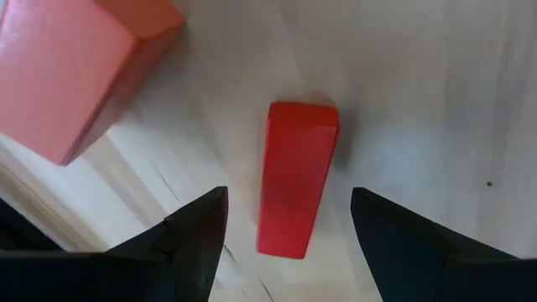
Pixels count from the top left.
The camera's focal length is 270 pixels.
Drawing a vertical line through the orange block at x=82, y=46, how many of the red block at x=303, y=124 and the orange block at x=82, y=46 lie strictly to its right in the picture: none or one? one
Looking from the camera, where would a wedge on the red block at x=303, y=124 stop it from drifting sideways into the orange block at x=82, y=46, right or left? left
